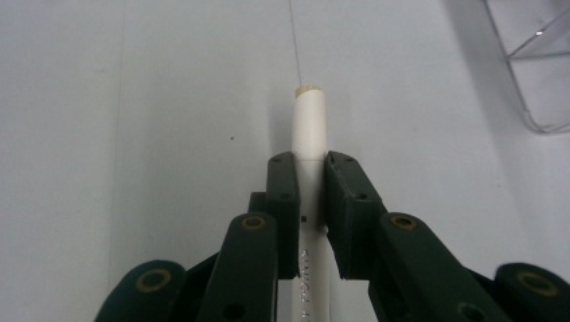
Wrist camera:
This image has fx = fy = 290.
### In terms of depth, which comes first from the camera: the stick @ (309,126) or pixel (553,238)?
Between the stick @ (309,126) and pixel (553,238), the lens is nearest to the stick @ (309,126).

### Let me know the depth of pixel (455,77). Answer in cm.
The depth of pixel (455,77) is 15.1 cm.

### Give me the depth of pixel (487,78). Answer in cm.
Pixel (487,78) is at a depth of 15.1 cm.

